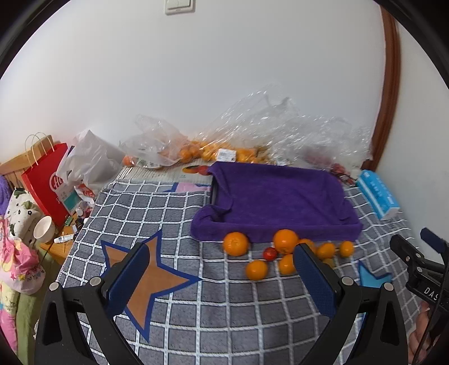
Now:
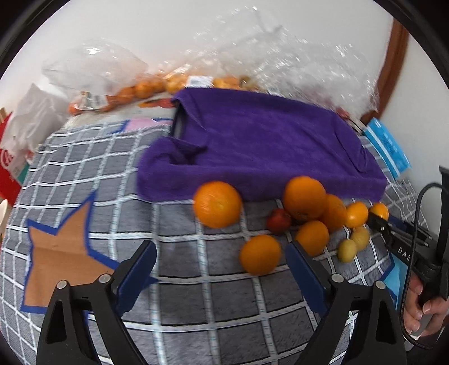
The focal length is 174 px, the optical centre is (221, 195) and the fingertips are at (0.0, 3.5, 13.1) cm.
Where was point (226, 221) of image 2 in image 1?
[239, 252]
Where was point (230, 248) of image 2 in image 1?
[241, 266]
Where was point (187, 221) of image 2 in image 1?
[218, 252]
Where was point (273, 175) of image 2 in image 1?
[270, 228]
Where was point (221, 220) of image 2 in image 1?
[237, 252]
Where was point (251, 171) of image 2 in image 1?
[256, 226]
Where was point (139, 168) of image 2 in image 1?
[192, 221]
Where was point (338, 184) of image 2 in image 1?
[313, 232]
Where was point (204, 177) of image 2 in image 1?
[229, 229]
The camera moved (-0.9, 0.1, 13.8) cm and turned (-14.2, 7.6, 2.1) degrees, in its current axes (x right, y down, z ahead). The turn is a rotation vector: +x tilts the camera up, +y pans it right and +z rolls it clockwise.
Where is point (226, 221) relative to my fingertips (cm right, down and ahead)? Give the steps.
In image 1: (239, 252)
Lens distortion: too large to triangulate
Depth ≈ 14.0 cm
Right of the camera = (x − centre x) × depth / focal length = (226 − 221) × 14.0 / 174 = 0.4 cm
Down from the camera = (y − centre y) × depth / focal length = (221 − 195) × 14.0 / 174 = 2.1 cm
Offset = (right, down, depth) − fingertips = (0.4, 2.1, 14.0) − (0.0, 3.5, 13.1) = (0.4, -1.4, 0.9) cm
Between the fingers? maybe
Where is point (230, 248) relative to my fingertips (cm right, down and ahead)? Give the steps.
In image 1: (241, 266)
Lens distortion: too large to triangulate
Depth ≈ 14.4 cm
Right of the camera = (x − centre x) × depth / focal length = (230 − 221) × 14.4 / 174 = 0.7 cm
Down from the camera = (y − centre y) × depth / focal length = (248 − 195) × 14.4 / 174 = 4.4 cm
Offset = (right, down, depth) − fingertips = (0.7, 4.4, 14.4) − (0.0, 3.5, 13.1) = (0.7, 0.9, 1.3) cm
Between the fingers? maybe
